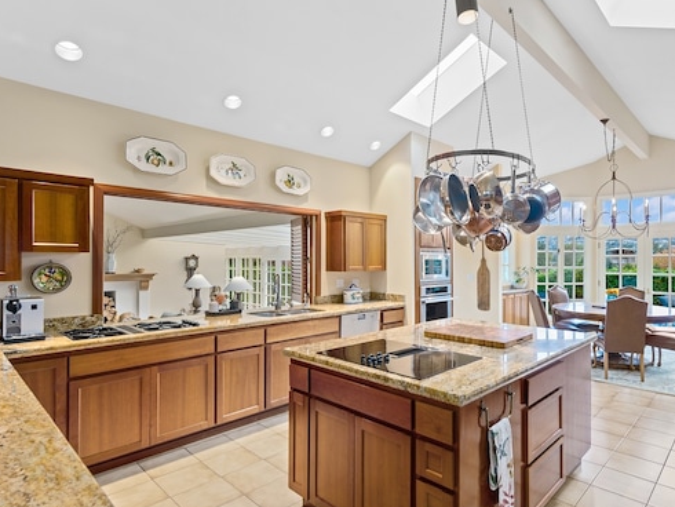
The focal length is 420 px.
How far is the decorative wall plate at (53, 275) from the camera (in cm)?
296.9
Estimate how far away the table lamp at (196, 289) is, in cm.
382.2
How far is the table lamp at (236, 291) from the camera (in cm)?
410.5
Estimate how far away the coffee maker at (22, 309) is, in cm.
267.0
